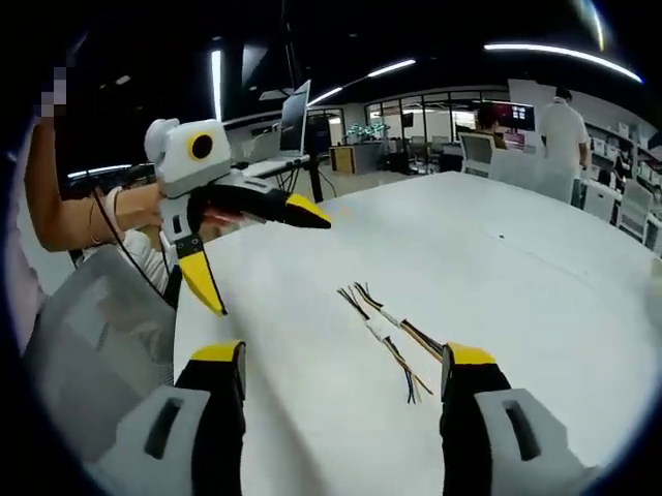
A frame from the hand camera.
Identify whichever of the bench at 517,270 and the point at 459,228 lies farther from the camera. the point at 459,228
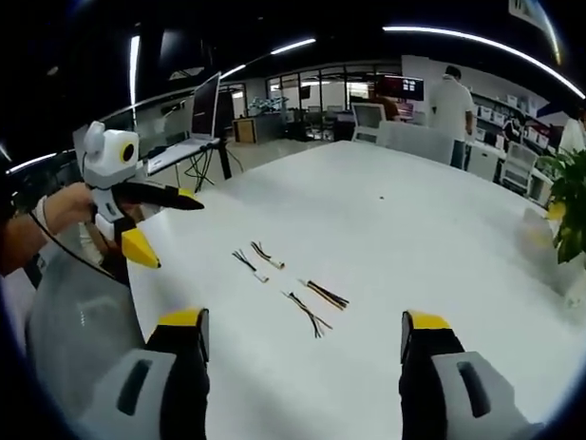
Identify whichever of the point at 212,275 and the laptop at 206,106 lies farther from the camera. the laptop at 206,106
